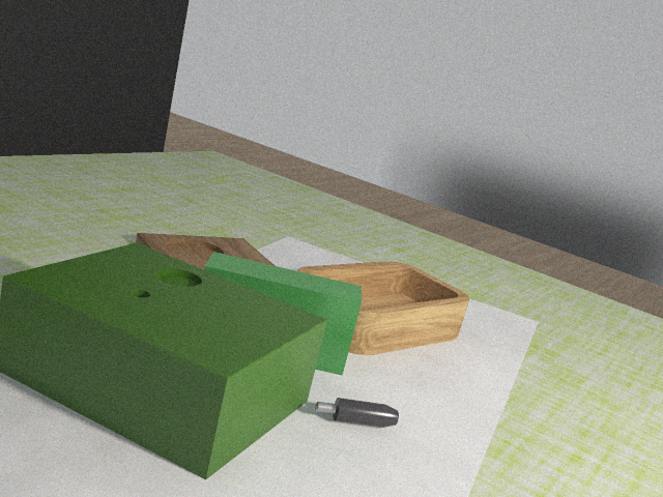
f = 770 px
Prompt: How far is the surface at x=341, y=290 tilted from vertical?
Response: 90 degrees.

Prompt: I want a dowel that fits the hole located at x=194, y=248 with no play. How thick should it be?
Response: 4.6 cm.

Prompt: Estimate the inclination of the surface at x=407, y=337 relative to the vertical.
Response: 0 degrees.

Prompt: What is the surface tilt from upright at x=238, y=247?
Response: 90 degrees.

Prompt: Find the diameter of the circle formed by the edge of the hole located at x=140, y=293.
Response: 1.0 cm.

